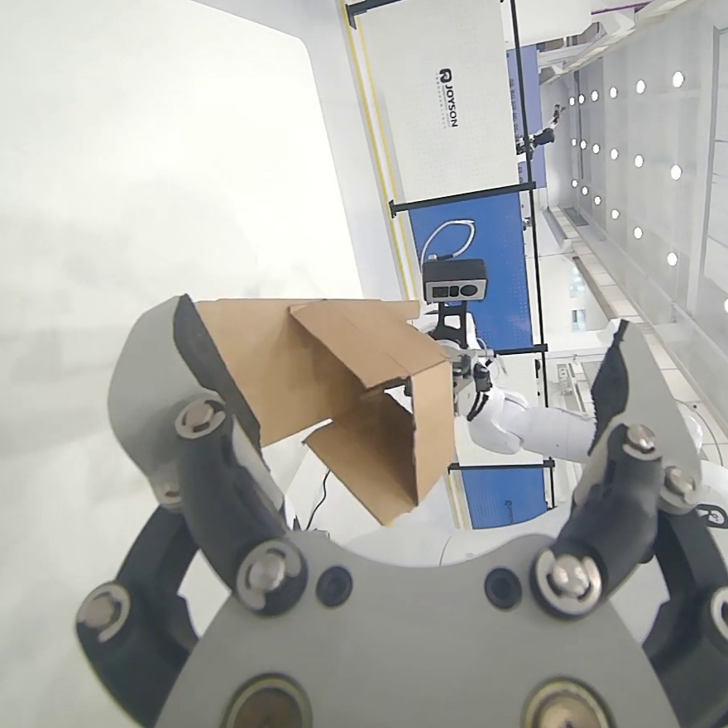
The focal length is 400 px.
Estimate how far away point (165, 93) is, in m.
0.378
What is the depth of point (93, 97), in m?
0.302
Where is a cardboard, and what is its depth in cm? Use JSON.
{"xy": [308, 363], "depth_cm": 28.5}
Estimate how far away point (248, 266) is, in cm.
49.8
